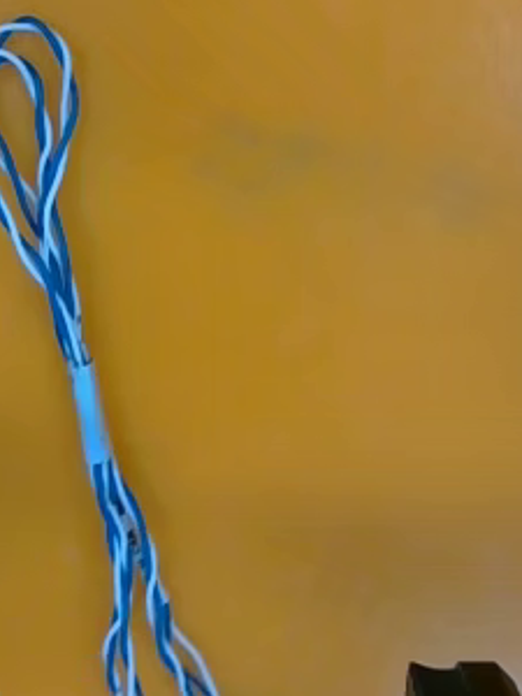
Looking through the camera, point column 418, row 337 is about 169 millimetres away.
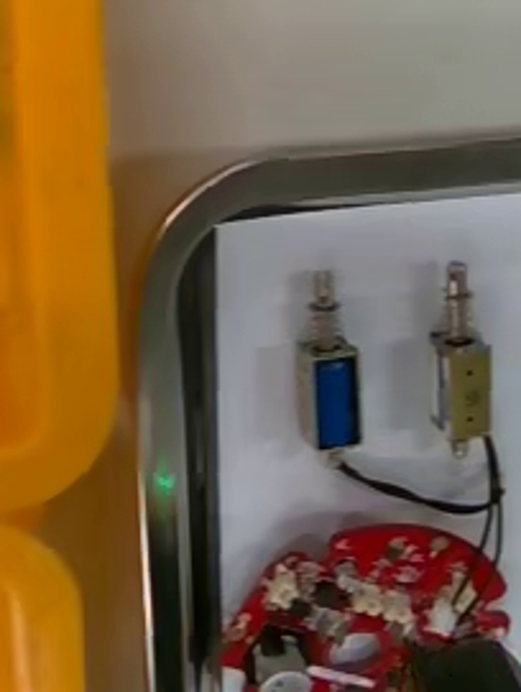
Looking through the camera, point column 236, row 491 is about 314 millimetres away.
